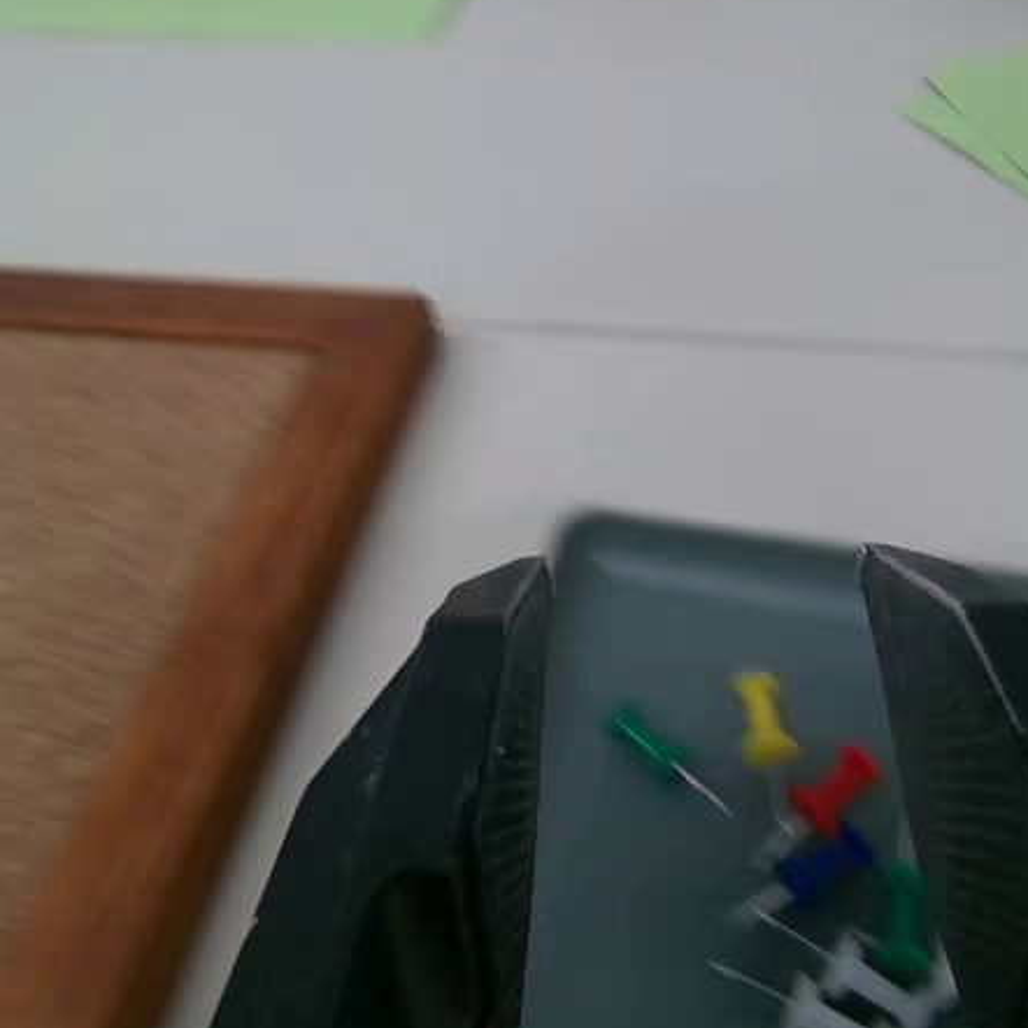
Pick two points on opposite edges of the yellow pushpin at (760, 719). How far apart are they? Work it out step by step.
True span: about 1.6 cm
Edge pixels: (746, 672), (776, 768)
Span in the image = sqrt((776 - 746)^2 + (768 - 672)^2) = 101 px
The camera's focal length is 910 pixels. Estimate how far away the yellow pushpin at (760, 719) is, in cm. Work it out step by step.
Distance from the camera = focal length * true span / span in the image = 910 * 1.6 / 101 = 14.4 cm
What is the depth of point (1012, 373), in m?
0.20
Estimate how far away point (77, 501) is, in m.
0.17
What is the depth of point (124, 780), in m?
0.13
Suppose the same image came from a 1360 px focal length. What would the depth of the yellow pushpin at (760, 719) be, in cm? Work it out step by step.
Distance from the camera = focal length * true span / span in the image = 1360 * 1.6 / 101 = 21.5 cm
